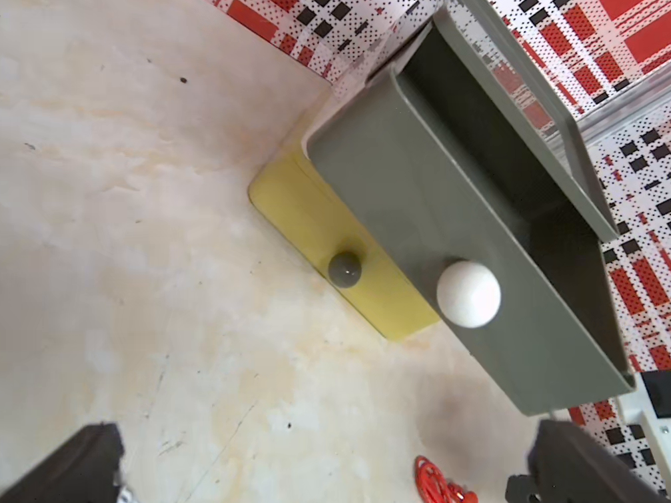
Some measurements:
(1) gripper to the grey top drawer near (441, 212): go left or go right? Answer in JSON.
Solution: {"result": "right"}
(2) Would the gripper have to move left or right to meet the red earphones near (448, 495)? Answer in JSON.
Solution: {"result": "right"}
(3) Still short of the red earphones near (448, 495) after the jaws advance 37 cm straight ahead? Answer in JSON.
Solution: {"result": false}
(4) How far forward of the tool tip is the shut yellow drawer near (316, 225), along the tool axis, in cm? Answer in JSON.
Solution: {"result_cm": 27}
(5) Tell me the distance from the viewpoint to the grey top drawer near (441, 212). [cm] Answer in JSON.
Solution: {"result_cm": 21}
